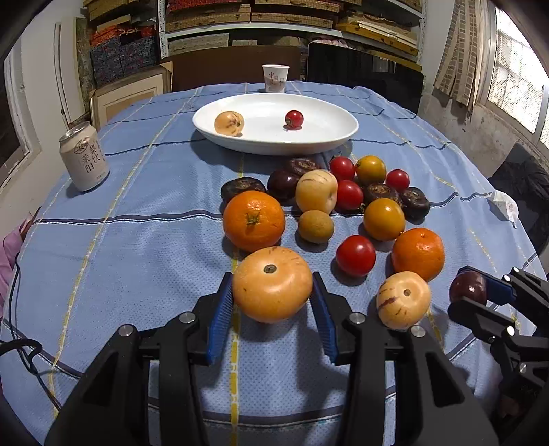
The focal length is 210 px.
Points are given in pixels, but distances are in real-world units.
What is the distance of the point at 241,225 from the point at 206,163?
0.15 m

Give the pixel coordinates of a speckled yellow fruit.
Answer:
(229, 122)

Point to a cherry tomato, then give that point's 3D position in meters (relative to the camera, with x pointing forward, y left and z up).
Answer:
(294, 119), at (0.292, -0.036, 0.163)

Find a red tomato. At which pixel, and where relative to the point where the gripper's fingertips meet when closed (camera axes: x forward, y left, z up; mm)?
(355, 255), offset (9, -60, 15)

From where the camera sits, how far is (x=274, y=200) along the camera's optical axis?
0.15 m

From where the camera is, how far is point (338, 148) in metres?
0.29

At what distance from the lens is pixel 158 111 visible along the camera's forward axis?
1.379 feet

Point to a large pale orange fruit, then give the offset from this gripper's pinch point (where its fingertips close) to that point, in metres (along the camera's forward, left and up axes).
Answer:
(272, 283), offset (-0.030, -0.001, 0.007)

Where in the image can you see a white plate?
(329, 137)

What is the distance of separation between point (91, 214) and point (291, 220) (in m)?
0.24

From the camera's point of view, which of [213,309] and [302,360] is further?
[302,360]

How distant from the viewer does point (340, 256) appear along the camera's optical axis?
0.475 feet

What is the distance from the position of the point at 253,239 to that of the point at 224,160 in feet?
0.50

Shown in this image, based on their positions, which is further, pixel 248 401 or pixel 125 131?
pixel 125 131

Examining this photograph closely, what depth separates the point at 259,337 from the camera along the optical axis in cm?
12.0

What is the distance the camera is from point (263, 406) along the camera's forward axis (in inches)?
3.50

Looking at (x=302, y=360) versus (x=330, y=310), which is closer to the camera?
(x=330, y=310)

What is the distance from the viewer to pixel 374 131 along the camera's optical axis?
0.36 meters

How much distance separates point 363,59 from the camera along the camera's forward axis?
194.5 centimetres

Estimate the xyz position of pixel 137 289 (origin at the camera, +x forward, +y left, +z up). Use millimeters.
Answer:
(136, 105, -49)

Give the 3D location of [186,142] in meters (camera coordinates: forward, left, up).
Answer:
(0.293, 0.132, 0.131)

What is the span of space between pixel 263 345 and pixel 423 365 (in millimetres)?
96

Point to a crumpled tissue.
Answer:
[503,205]
